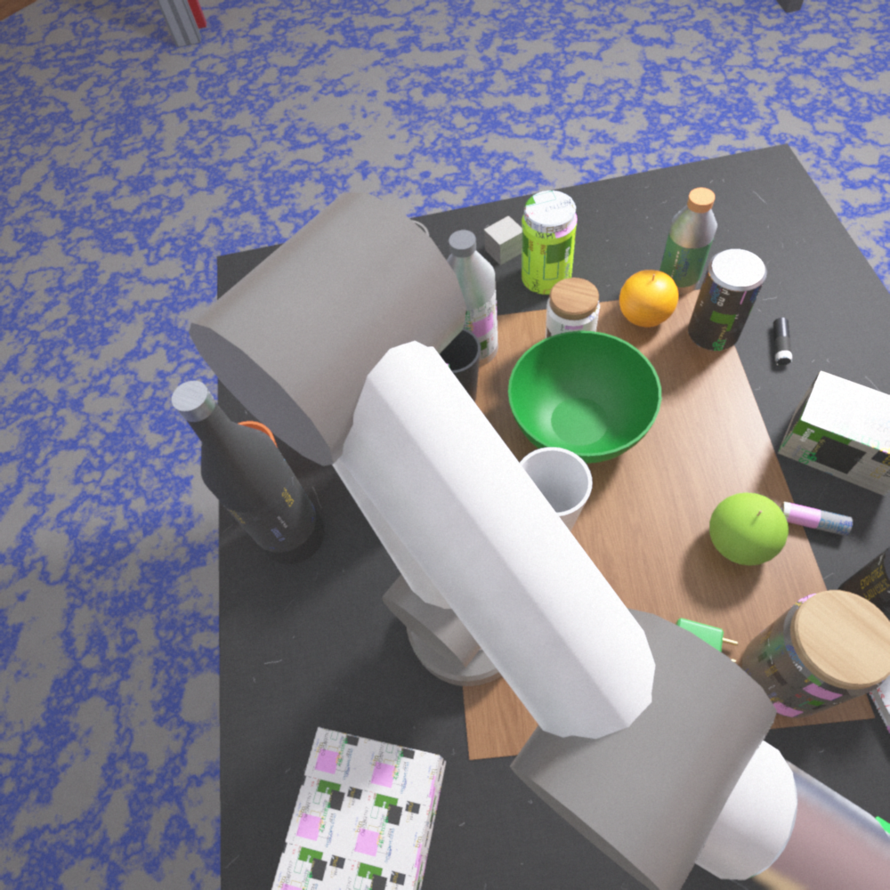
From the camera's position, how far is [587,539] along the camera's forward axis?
0.78 m

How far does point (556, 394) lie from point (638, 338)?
0.480 feet

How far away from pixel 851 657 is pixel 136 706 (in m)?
1.40

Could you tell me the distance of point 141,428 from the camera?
1.82 m

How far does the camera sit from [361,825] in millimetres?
607

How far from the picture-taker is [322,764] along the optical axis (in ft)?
2.08

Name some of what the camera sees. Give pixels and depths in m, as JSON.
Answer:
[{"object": "block", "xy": [503, 240], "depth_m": 0.976}, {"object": "jar", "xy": [821, 653], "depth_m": 0.557}]

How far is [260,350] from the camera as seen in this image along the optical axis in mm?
302

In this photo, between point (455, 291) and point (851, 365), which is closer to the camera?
point (455, 291)

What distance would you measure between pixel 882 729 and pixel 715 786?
0.46 metres

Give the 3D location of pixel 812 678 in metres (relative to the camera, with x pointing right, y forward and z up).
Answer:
(0.304, 0.565, -0.194)

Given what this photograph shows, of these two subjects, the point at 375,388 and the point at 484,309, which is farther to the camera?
the point at 484,309

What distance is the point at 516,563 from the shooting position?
331 mm

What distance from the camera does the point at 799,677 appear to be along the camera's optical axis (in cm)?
57.7

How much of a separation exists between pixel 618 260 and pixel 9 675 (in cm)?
154.6

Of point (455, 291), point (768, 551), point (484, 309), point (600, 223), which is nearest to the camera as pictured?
point (455, 291)

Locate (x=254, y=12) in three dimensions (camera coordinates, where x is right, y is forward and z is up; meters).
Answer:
(-0.785, 2.818, 1.790)

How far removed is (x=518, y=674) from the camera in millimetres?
343
